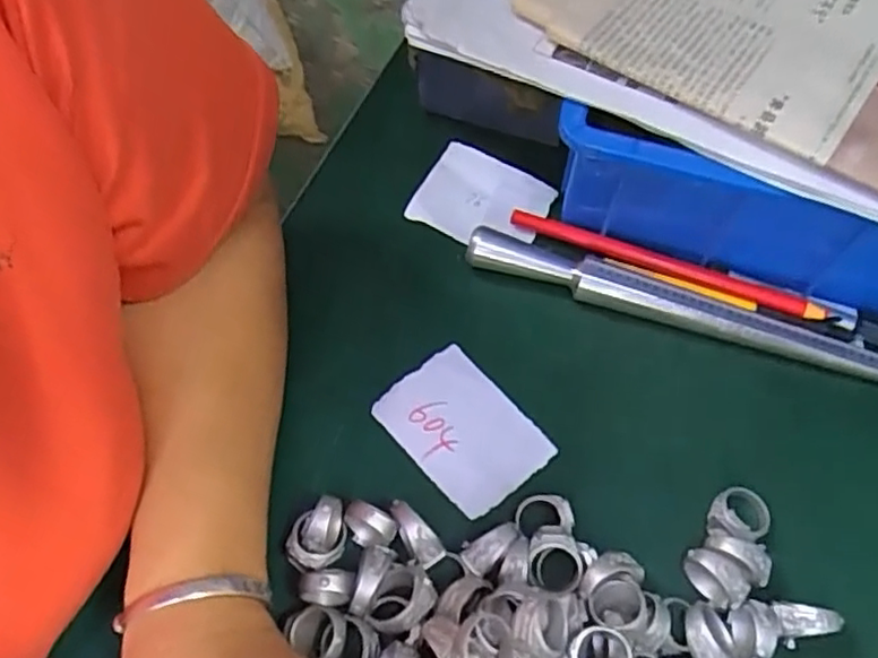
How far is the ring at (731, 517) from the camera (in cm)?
32.0
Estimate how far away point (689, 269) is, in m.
0.371
